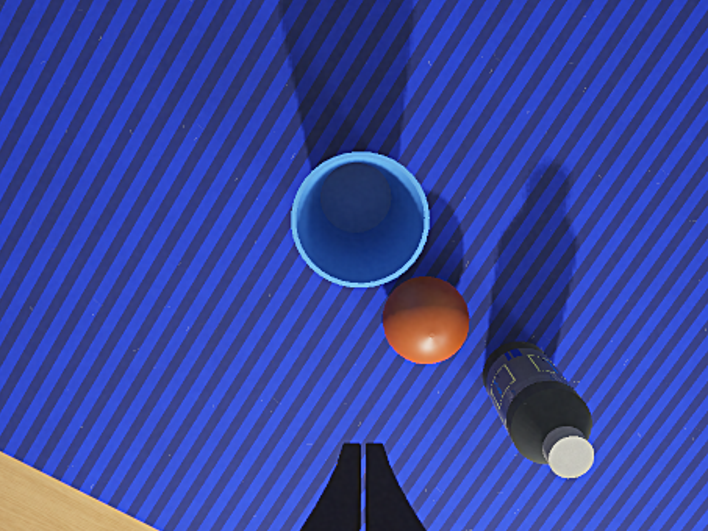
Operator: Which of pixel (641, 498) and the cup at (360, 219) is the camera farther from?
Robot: pixel (641, 498)
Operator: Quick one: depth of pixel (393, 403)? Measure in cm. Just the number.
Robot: 55
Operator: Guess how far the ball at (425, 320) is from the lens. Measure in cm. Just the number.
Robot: 46
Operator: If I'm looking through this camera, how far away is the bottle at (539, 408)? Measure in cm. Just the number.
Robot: 44
